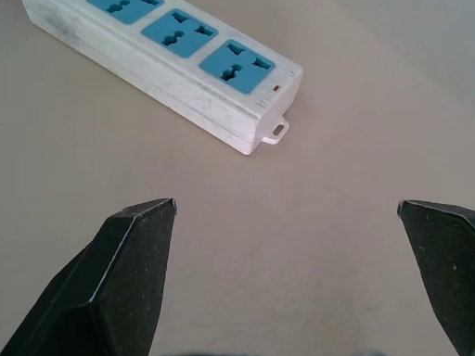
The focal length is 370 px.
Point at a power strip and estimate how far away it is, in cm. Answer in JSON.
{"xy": [202, 68], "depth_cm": 21.2}
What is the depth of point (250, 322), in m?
0.184
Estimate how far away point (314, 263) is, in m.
0.205
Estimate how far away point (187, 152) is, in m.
0.228
